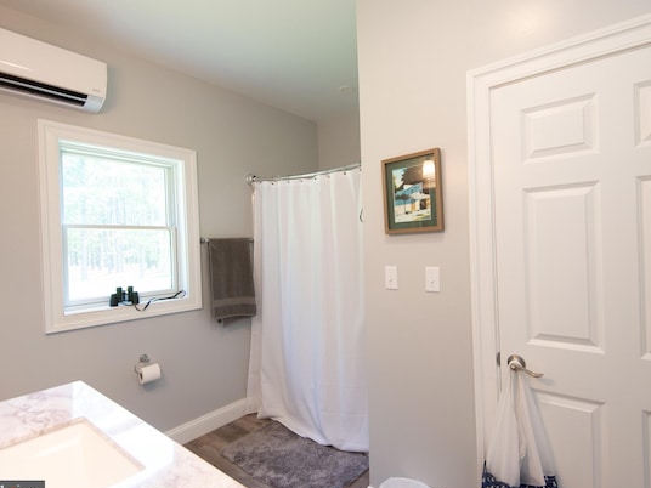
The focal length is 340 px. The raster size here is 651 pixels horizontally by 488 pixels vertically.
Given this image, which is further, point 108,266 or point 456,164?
point 108,266

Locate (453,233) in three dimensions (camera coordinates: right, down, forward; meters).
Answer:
(0.54, -0.04, 1.37)

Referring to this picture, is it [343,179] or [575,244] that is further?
[343,179]

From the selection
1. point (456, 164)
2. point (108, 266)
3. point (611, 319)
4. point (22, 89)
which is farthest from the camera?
point (108, 266)

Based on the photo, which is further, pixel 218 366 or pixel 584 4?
pixel 218 366

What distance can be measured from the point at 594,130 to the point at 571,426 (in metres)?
1.03

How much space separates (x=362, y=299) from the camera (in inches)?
86.6

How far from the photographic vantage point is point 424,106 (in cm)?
144

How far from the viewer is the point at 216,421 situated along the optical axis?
8.36 feet

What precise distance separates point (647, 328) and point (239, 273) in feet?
7.76

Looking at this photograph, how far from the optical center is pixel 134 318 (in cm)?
220

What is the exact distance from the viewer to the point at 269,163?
9.77 ft

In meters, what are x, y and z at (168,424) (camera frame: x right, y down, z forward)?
(-1.04, 1.21, 2.33)

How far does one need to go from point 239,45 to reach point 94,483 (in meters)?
2.19

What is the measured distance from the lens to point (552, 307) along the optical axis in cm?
116

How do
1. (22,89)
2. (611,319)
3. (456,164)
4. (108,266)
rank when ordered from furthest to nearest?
(108,266) > (22,89) > (456,164) > (611,319)

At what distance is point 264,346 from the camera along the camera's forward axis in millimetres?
2721

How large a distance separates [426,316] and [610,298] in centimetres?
66

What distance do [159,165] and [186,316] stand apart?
3.52 ft

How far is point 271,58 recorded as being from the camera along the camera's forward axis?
2.26m

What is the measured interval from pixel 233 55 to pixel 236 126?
2.00 ft

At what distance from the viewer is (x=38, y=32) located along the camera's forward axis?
6.24 feet

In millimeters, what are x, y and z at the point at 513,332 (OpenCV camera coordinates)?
(724, 339, 1240)
